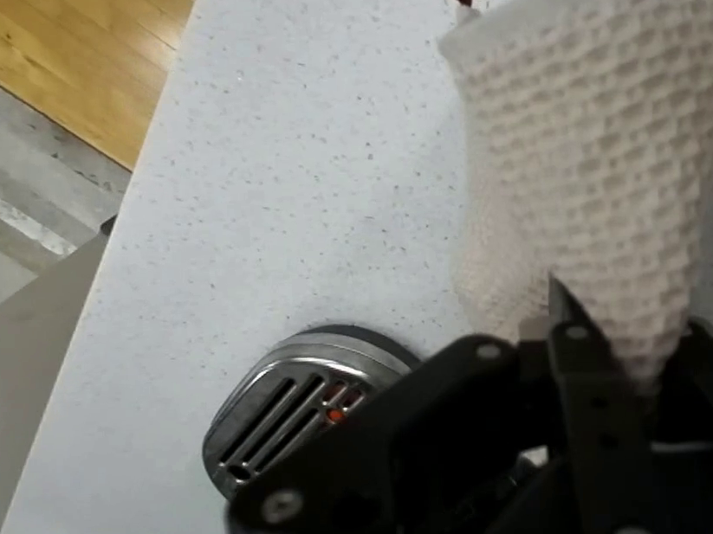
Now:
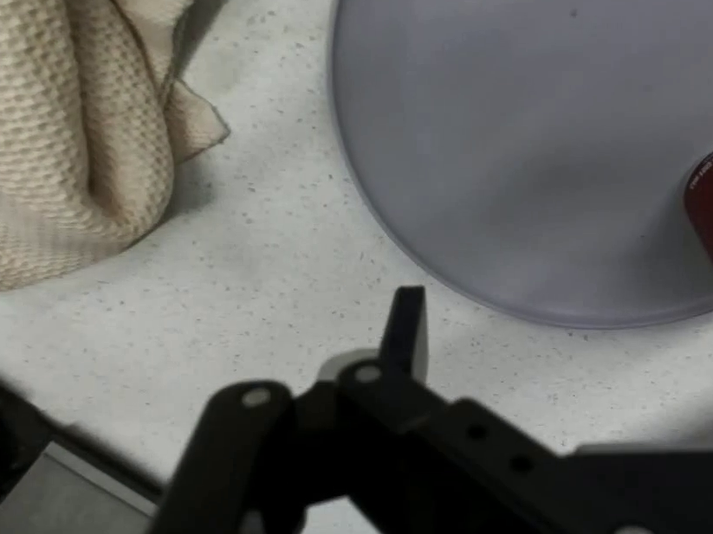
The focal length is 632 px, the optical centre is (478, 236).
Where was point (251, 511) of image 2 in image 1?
on the gripper
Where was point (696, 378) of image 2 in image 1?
out of view
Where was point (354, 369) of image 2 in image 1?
on the gripper
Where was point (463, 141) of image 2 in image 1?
out of view
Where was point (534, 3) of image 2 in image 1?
out of view
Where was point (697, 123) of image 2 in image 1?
out of view
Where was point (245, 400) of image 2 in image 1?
on the gripper
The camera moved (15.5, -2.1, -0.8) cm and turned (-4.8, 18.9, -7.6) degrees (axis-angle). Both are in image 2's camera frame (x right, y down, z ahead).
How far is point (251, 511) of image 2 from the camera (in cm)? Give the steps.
In image 1: it moves with the camera, so can't triangulate
Depth ≈ 8.5 cm
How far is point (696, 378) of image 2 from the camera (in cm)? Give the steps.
In image 1: out of view, so can't triangulate
Depth ≈ 39.5 cm
